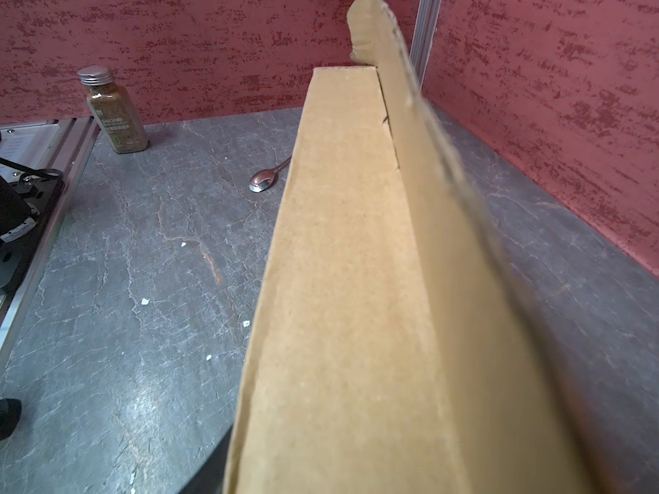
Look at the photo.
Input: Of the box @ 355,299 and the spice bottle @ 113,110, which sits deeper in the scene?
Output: spice bottle
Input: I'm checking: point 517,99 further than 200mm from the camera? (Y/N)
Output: Y.
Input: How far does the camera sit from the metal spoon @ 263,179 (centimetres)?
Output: 44.5
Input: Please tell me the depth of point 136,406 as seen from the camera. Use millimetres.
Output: 246
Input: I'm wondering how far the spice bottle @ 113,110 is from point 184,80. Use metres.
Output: 0.188
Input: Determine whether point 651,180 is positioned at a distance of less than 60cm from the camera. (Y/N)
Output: Y.
